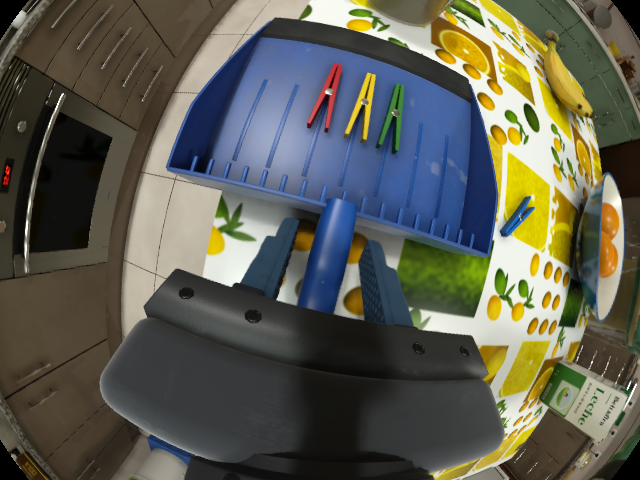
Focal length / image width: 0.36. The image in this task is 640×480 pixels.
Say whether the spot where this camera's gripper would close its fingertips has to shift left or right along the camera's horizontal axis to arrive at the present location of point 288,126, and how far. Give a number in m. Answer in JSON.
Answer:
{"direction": "left", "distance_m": 0.033}

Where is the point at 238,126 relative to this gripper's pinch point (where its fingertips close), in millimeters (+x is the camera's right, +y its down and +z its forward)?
(-77, -99, 17)

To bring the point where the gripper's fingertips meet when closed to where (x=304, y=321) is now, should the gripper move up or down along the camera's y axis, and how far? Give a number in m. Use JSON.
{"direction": "down", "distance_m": 0.021}

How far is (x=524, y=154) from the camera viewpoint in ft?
0.64

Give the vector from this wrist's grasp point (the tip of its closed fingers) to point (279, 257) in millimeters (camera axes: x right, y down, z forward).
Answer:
(-26, 7, -47)

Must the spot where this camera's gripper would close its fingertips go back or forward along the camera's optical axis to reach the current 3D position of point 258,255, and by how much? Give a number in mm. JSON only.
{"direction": "back", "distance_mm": 51}

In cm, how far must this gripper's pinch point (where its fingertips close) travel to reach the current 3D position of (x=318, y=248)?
2.6

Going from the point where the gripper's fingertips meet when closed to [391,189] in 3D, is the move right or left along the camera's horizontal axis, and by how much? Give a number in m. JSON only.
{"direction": "right", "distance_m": 0.053}

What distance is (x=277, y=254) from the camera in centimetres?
10.6

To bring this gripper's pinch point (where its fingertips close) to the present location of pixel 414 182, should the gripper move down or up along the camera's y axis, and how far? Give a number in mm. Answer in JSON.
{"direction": "up", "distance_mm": 51}

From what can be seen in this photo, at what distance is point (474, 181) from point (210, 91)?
0.24m

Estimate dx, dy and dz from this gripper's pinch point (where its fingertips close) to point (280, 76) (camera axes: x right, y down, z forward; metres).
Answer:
(-0.043, -0.152, 0.017)

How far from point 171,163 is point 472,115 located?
0.28 meters

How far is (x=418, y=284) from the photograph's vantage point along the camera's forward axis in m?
0.19

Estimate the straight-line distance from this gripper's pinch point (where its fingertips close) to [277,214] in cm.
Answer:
5.3

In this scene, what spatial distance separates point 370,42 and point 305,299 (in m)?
0.26

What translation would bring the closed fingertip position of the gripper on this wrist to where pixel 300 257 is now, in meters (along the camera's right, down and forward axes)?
(-0.022, 0.013, 0.028)

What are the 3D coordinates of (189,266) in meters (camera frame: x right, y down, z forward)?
(-0.585, 0.119, 0.901)

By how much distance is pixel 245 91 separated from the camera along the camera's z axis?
169 mm

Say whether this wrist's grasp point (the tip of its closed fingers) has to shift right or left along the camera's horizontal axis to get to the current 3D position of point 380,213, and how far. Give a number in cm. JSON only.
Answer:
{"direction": "right", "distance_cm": 3.0}
